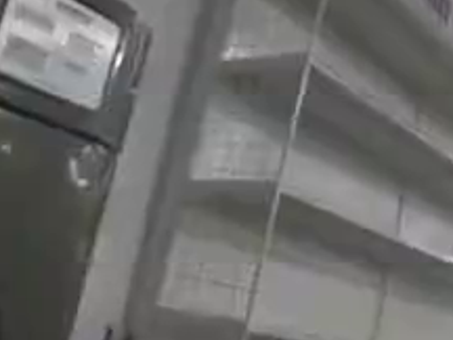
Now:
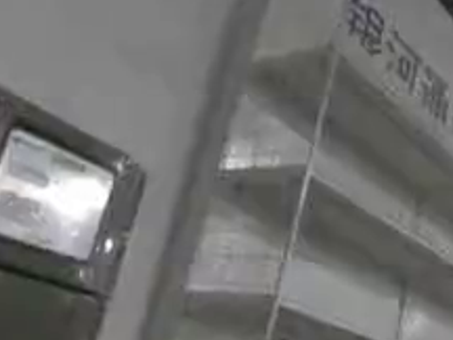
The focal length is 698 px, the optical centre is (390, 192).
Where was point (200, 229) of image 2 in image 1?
[201, 120]
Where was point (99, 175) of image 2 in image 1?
[106, 27]
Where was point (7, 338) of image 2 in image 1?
[23, 179]
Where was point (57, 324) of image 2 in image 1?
[70, 171]
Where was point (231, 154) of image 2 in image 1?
[233, 43]
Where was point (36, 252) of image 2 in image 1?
[47, 98]
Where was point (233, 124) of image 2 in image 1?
[234, 13]
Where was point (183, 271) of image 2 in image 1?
[186, 161]
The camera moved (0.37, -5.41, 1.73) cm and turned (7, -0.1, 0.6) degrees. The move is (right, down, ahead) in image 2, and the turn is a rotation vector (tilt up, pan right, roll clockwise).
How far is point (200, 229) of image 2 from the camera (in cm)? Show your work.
In image 1: (201, 120)
Lens distortion: small
With the camera's turn undone = (201, 120) rotated by (-7, 0.1, -0.6) degrees = (203, 208)
Shift in y = 208 - 229 = -21 px
Pixels from centre = 208 - 192 = 16 px
Depth = (focal length · move down - pixels from centre · move ahead) / shift = (698 · (-5.41) - 16 · 1.73) / (-21) = (-3776.18 - 27.68) / (-21) = -3803.86 / (-21) = 181.1 cm
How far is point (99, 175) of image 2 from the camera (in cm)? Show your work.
In image 1: (106, 27)
Lens distortion: small
With the camera's turn undone = (106, 27) rotated by (-7, 0.1, -0.6) degrees = (112, 118)
Shift in y = 118 - 175 = -57 px
Pixels from centre = 118 - 192 = -74 px
Depth = (focal length · move down - pixels from centre · move ahead) / shift = (698 · (-5.41) - (-74) · 1.73) / (-57) = (-3776.18 - (-128.02)) / (-57) = -3648.16 / (-57) = 64.0 cm
